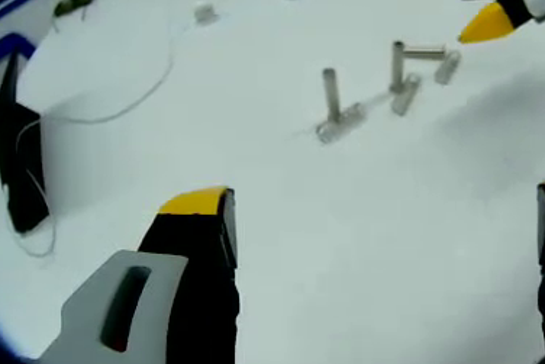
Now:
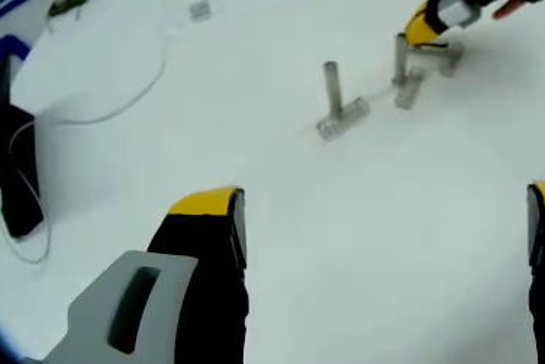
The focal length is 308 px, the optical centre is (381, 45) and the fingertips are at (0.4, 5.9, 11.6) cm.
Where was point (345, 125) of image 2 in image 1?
[342, 129]
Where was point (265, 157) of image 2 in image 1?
[264, 159]
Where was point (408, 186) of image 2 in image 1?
[402, 188]
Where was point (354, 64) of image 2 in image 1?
[352, 71]
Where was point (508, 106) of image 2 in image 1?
[503, 113]
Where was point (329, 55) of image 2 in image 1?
[329, 62]
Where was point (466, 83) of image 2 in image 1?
[461, 90]
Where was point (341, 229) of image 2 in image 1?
[336, 229]
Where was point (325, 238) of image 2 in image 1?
[320, 237]
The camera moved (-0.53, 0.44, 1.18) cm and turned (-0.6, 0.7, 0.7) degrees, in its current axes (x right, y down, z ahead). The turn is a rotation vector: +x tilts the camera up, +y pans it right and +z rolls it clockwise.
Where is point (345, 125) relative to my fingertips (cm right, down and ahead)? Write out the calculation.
Same point in image 1: (342, 129)
Lens distortion: small
Corrected for the turn = (342, 129) rotated by (0.6, -0.7, -0.7) degrees = (339, 126)
Shift in x = 339 - 345 = -6 px, too small to triangulate
Depth by eye ~ 27.2 cm
Right of the camera ~ -3.3 cm
Down from the camera ~ 7.3 cm
From the fingertips = (right, down, depth) - fingertips = (-3.3, 7.3, 27.2) - (0.4, 5.9, 11.6) = (-3.7, 1.4, 15.6) cm
Would the fingertips close on that exact spot? no
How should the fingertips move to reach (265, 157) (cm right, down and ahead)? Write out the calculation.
Same point in image 1: (264, 159)
Lens distortion: too large to triangulate
Depth by eye ~ 23.8 cm
Right of the camera ~ -9.9 cm
Down from the camera ~ 9.6 cm
From the fingertips = (right, down, depth) - fingertips = (-9.9, 9.6, 23.8) - (0.4, 5.9, 11.6) = (-10.3, 3.7, 12.2) cm
Would the fingertips close on that exact spot? no
